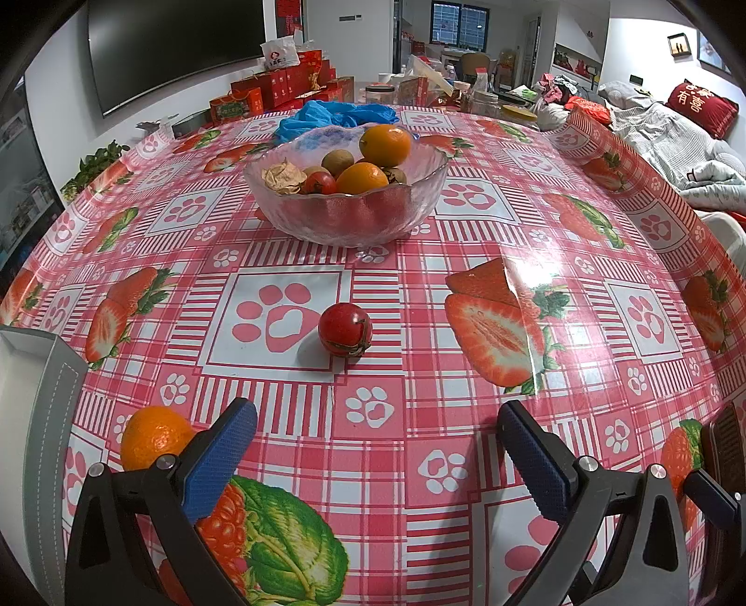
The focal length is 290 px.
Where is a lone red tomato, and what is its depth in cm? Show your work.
Pixel: (345, 328)
Edge pixels: (345, 302), (345, 358)
Apparent size = 358 - 302 = 56 px
True size ≈ 2.4 cm
Depth = focal length * true size / apparent size = 290 * 2.4 / 56 = 12.4 cm
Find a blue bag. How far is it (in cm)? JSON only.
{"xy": [341, 114], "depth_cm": 30.9}
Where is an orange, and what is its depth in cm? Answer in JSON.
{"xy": [155, 435], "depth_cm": 7.6}
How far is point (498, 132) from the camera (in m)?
0.35
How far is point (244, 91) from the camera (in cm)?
124.7
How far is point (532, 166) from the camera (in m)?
0.28
